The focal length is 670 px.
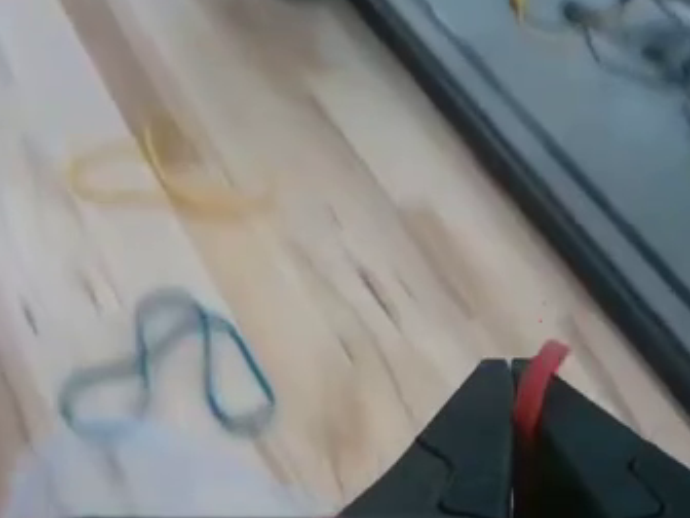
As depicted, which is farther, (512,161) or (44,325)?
(512,161)

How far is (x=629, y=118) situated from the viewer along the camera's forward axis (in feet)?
8.190

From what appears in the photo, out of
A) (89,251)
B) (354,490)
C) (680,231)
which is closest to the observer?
(354,490)

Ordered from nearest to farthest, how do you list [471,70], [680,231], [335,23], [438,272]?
1. [438,272]
2. [335,23]
3. [680,231]
4. [471,70]

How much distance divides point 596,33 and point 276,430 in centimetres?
303.9

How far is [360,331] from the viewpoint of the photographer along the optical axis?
0.359 m

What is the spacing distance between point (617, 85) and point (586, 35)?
34.2cm

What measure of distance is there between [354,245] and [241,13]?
0.754 ft

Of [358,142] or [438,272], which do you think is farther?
[358,142]

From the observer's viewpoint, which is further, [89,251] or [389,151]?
[389,151]

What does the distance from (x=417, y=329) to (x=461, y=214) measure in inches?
4.26

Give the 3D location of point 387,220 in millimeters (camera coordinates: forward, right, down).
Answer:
(421, 28, -24)

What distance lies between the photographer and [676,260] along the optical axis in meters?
1.986

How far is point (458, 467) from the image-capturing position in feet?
0.220

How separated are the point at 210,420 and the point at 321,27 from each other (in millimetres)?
350

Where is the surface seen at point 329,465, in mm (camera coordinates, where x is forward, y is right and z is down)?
(306, -6, 94)

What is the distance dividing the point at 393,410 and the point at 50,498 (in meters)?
0.150

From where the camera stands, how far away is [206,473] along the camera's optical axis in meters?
0.289

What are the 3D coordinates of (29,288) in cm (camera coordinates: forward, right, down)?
(32.3, -13.9, 1.4)

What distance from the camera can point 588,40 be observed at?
2.818 m

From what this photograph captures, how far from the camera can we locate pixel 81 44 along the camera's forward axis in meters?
0.442

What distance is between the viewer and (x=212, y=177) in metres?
0.401

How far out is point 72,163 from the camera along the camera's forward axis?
14.87 inches
